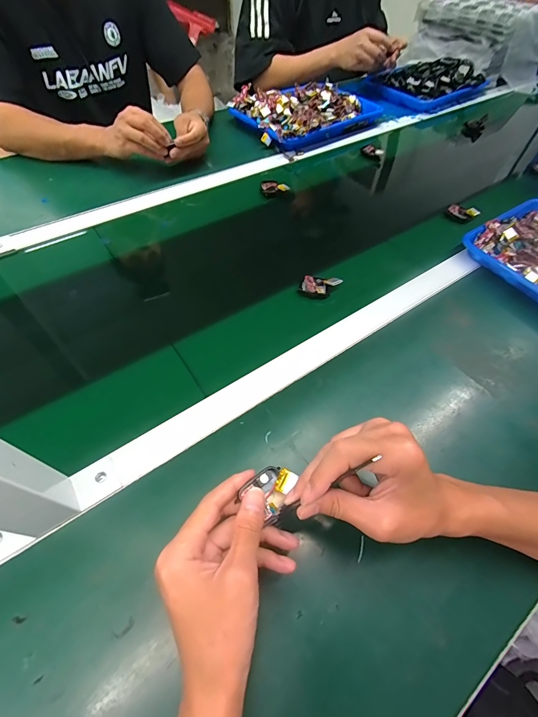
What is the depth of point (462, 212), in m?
0.613
